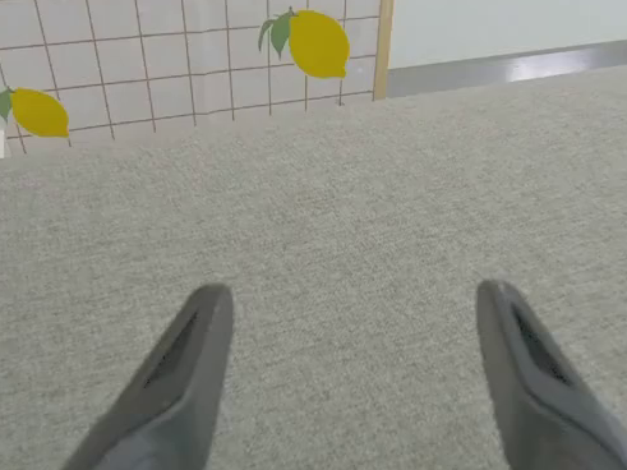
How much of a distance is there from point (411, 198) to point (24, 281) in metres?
0.132

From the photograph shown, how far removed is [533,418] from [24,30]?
694 mm

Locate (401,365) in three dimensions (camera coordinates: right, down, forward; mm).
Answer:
(21, 32, 152)

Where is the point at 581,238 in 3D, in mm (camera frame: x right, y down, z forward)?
(86, 1, 201)

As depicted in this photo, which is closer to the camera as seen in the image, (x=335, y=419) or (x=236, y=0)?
(x=335, y=419)

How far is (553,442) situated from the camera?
0.082 meters

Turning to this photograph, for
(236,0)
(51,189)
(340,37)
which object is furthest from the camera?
(340,37)

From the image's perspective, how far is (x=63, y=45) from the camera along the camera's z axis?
67.3 cm

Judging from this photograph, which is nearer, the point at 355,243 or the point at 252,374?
the point at 252,374

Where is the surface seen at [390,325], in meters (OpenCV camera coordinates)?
(0.020, 0.024, 0.166)

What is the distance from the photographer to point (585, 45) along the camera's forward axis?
117.2cm

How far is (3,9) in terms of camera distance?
0.635 meters

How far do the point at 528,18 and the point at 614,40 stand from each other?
23.0cm

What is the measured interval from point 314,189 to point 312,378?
0.346 ft

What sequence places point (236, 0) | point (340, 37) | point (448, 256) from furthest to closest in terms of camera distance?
point (340, 37)
point (236, 0)
point (448, 256)

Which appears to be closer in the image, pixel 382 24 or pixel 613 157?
pixel 613 157

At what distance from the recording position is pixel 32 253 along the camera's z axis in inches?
8.24

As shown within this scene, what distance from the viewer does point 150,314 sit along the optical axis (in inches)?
7.05

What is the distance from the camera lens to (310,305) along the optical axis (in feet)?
0.574

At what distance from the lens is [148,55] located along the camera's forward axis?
712 mm

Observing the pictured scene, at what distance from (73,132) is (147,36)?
0.140 meters

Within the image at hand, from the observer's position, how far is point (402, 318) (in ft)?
0.552

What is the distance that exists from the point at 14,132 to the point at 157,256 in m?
0.587
